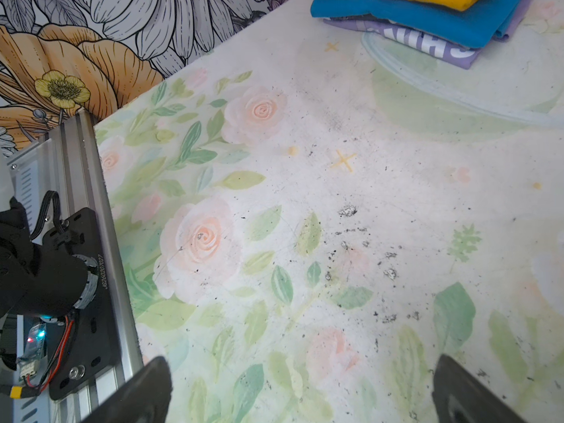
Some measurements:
camera-to-aluminium rail seen at (x=97, y=175) distance - 40.7 cm
farther target (pixel (x=178, y=29), pixel (x=242, y=113)) - Pixel (x=178, y=29)
nearer item, pixel (x=401, y=82) vs pixel (x=438, y=189) - Pixel (x=438, y=189)
pixel (x=321, y=63) distance from lens - 37.0 cm
pixel (x=149, y=18) range from camera - 44.2 cm
